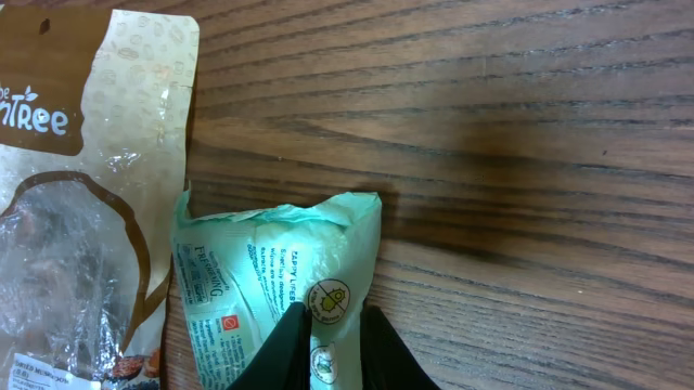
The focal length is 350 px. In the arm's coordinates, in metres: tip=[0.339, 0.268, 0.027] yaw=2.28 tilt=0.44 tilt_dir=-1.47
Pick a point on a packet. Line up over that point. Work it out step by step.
Packet: at (264, 259)
Where the gripper would land: (349, 313)
Gap right in the image ≈ -0.031 m
Gap up in the image ≈ 0.010 m
Image right, in the arm's axes = (cos(yaw), sin(yaw)) = (cos(2.28), sin(2.28)) = (-0.651, 0.759)
Image up, in the arm's axes = (-sin(yaw), cos(yaw)) = (-0.759, -0.651)
Move = gap right × image right + gap up × image up = -0.031 × (-0.651, 0.759) + 0.010 × (-0.759, -0.651) = (0.013, -0.030) m
Target = tip + move = (0.339, 0.268) + (0.013, -0.030) = (0.352, 0.238) m
Length of the move = √(0.013² + (-0.030)²) = 0.033 m
Lined up to begin with (within 0.02 m)? 0.033 ≥ 0.02, so no
